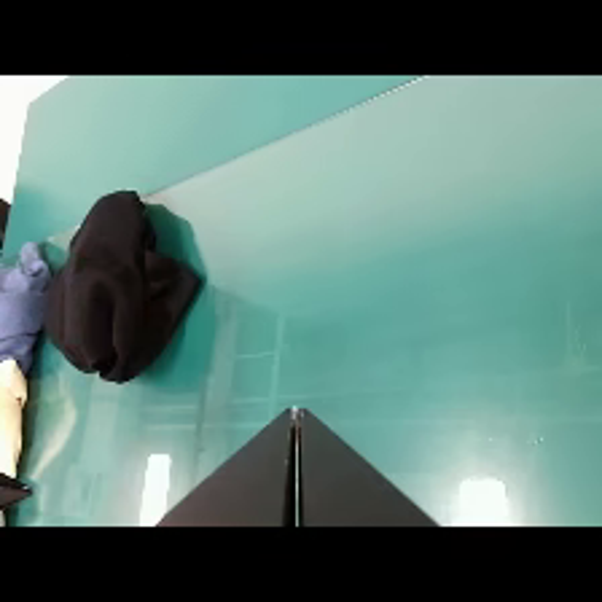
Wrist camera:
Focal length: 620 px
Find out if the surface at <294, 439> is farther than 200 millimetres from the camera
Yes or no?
no
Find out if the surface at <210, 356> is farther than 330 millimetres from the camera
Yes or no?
yes
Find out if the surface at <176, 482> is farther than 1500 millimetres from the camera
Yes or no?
no
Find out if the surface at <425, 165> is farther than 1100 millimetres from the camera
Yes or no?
no
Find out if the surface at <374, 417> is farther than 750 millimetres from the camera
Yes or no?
no
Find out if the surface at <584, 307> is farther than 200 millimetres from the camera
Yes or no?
yes
